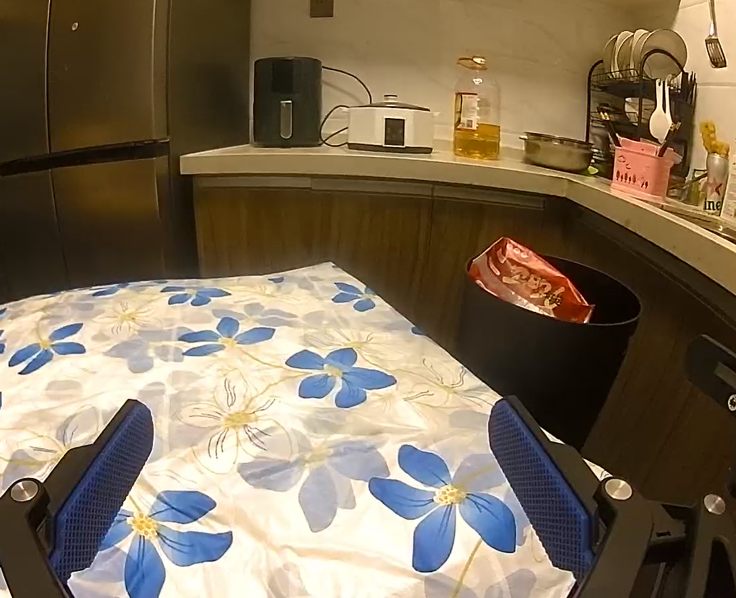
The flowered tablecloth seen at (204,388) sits 33cm from the camera.
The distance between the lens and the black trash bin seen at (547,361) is 37cm.
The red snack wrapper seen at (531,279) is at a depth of 44cm.
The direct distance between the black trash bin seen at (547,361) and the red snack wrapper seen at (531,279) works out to 11cm.
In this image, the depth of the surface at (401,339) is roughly 47cm.
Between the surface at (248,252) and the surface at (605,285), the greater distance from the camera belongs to the surface at (248,252).
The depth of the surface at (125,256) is 91cm.
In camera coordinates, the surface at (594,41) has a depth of 120cm.
